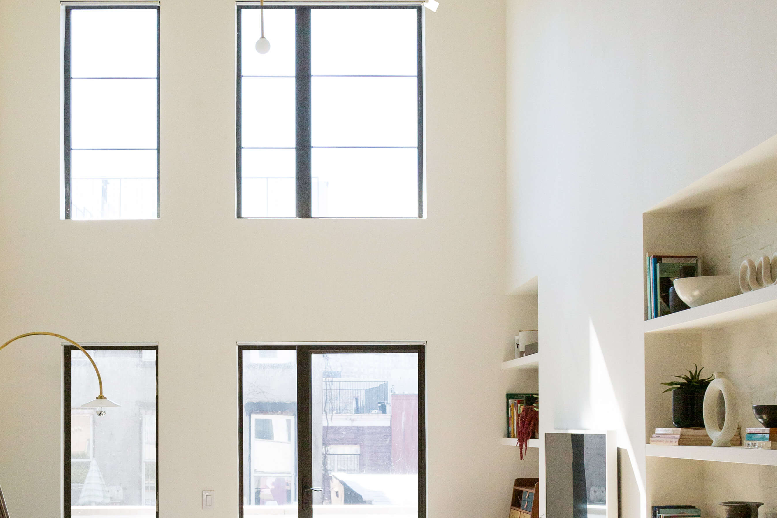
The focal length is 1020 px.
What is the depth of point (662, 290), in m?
3.984
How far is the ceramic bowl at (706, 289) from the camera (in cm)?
363.1
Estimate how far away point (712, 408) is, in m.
3.531
